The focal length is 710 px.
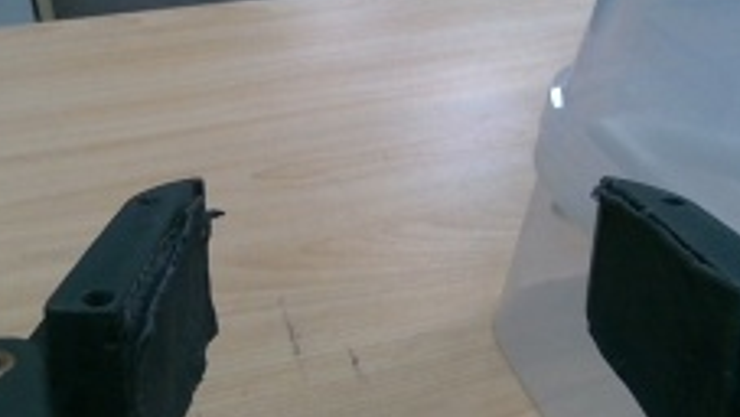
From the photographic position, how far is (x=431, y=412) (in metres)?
0.27

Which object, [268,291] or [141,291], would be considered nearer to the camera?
[141,291]

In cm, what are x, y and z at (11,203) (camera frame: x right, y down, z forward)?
(-16.8, -0.2, 32.0)

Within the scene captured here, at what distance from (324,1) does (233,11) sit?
6.7cm

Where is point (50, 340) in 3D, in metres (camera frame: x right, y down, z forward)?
(-0.032, 0.013, 0.068)

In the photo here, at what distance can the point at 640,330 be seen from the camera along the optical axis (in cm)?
9.2

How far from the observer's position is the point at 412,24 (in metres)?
0.48

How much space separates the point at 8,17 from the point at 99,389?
4.793 feet

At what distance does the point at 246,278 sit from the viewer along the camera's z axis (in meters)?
0.30

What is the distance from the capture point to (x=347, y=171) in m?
0.37

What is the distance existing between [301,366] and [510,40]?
0.30 meters

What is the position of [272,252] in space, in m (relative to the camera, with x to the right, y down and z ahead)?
(-0.045, 0.020, 0.319)

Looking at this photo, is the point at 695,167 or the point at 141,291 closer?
the point at 141,291

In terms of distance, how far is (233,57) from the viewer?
43.0 centimetres

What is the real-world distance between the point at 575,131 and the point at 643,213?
132 mm

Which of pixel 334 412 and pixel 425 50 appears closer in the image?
pixel 334 412

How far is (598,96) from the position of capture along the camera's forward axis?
20.9cm

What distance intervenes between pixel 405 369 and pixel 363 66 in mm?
218

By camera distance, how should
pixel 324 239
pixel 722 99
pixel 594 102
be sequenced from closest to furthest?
pixel 722 99
pixel 594 102
pixel 324 239

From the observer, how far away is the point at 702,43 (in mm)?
178

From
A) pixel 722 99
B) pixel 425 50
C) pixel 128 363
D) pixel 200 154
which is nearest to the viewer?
pixel 128 363

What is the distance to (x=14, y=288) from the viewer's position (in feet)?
0.94

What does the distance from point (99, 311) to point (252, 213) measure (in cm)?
27.0
